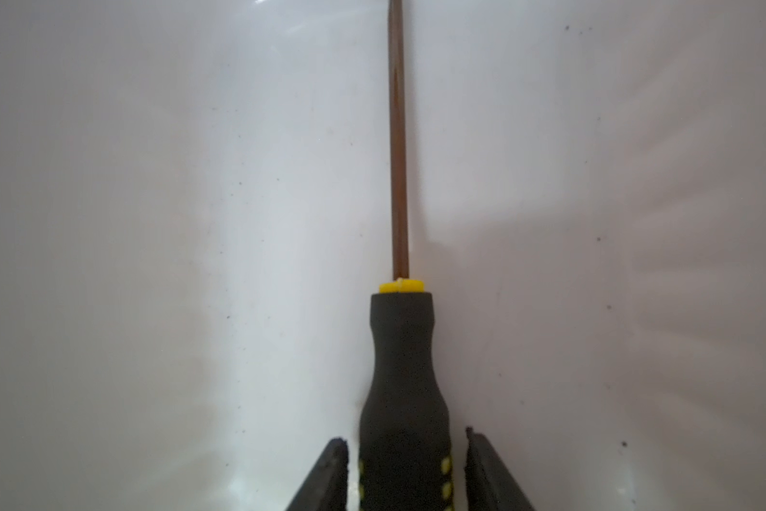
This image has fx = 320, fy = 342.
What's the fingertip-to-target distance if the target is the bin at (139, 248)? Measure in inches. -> 3.8 inches.
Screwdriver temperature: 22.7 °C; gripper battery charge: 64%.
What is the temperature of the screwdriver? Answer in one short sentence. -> The screwdriver's temperature is 22.7 °C.
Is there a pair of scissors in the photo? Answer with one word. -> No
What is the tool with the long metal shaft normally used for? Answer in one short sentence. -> It is used for tightening and loosening screws.
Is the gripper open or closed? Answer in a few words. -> The gripper is open.
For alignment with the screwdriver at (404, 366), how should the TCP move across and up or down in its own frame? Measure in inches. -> Right: 0.0 inches / up: 1.1 inches.
